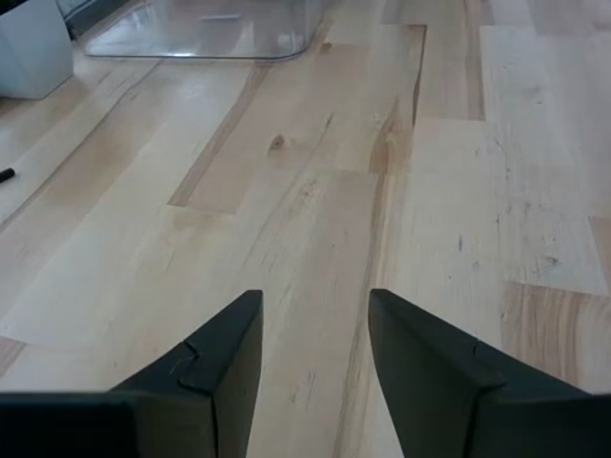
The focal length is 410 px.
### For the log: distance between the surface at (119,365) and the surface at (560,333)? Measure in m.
Approx. 0.177 m.

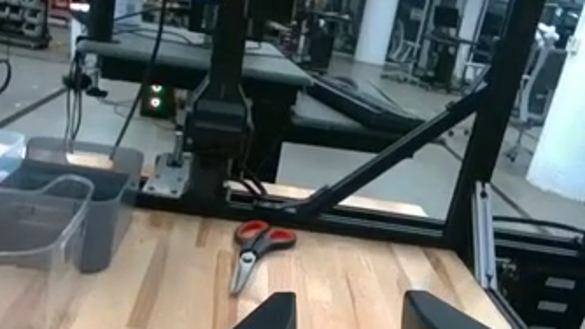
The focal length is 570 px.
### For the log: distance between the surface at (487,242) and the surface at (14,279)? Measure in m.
Approx. 0.553 m.

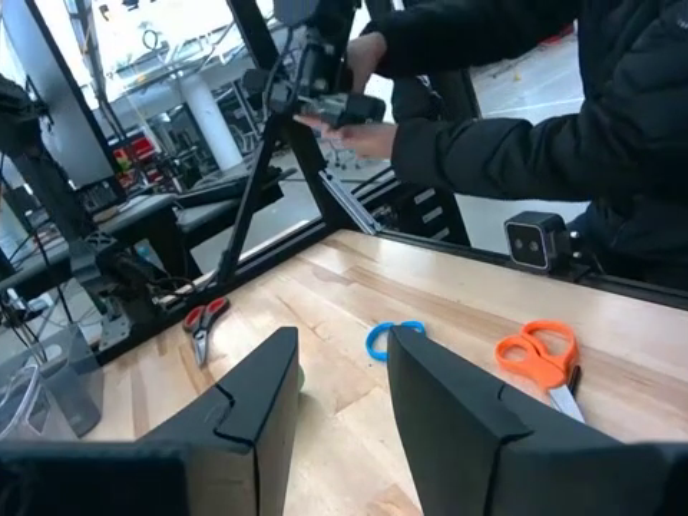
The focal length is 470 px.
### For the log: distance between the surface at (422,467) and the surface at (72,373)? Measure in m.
Approx. 0.517 m.

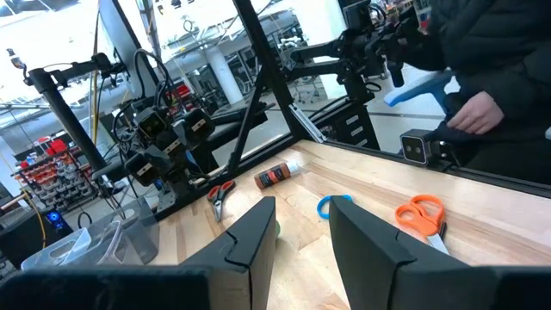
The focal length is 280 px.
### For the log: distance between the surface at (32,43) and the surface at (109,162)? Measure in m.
Approx. 3.297 m.

